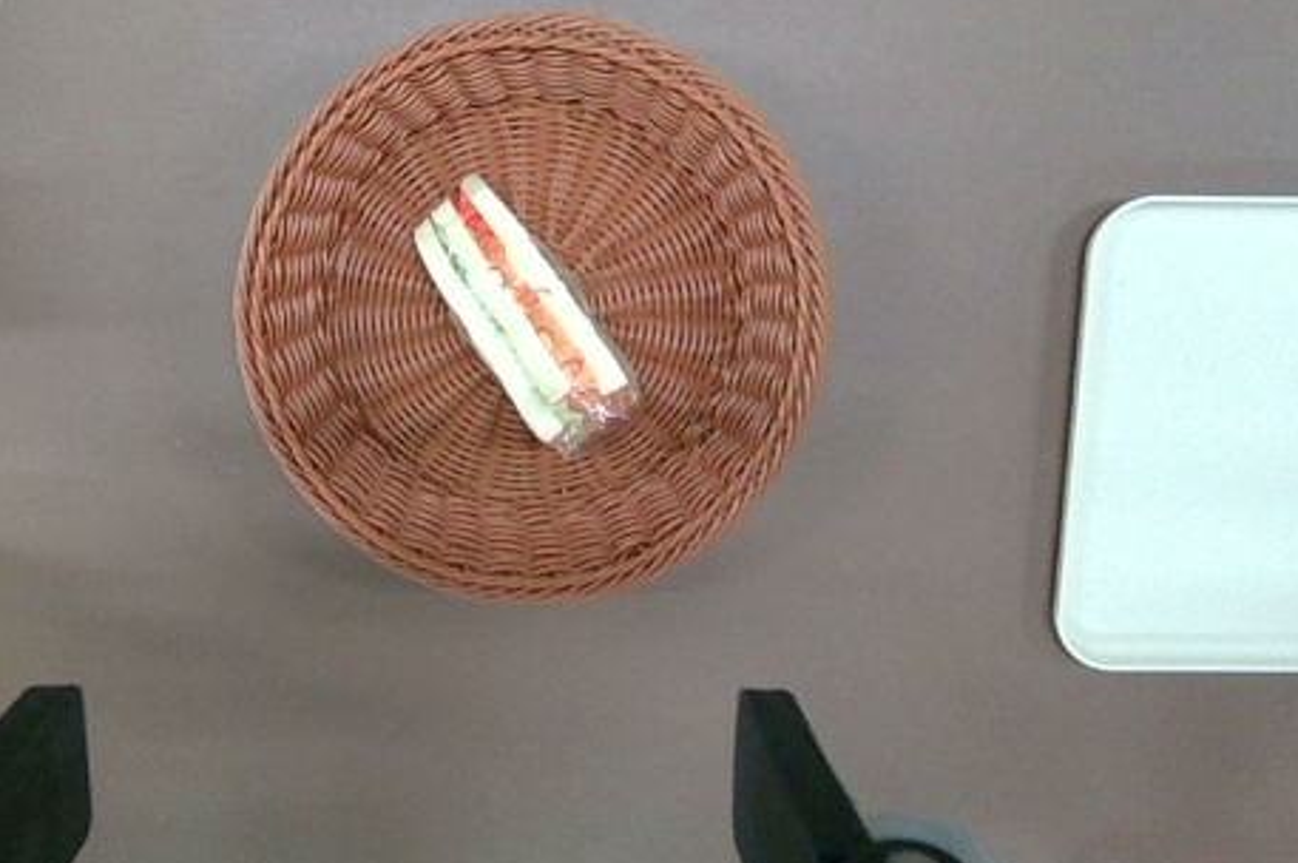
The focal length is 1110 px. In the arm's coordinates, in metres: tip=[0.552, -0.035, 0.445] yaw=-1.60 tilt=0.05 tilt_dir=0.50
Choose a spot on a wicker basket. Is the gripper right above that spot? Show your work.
Wicker basket: at (643, 168)
Going straight down, the gripper lands at: (496, 349)
Gap right in the picture ≈ 0.078 m
Gap up in the picture ≈ 0.097 m
Picture right, in the arm's axes = (cos(yaw), sin(yaw)) = (cos(-1.60), sin(-1.60)) = (-0.029, -1.000)
Picture up, in the arm's axes = (-sin(yaw), cos(yaw)) = (1.000, -0.029)
Move = gap right × picture right + gap up × picture up = 0.078 × (-0.029, -1.000) + 0.097 × (1.000, -0.029) = (0.095, -0.081) m
Goal = tip + move = (0.552, -0.035) + (0.095, -0.081) = (0.647, -0.116) m
Distance to move = √(0.095² + (-0.081)²) = 0.125 m
Lined up (within 0.02 m)? 0.125 ≥ 0.02, so no
